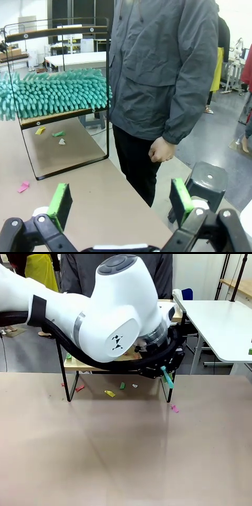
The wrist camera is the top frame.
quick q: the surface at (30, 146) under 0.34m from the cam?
no
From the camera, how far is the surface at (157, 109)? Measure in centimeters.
61cm
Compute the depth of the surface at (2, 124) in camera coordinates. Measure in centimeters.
66cm
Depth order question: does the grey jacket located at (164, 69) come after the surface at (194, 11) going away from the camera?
yes
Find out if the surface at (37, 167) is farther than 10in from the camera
yes
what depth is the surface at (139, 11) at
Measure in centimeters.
52cm
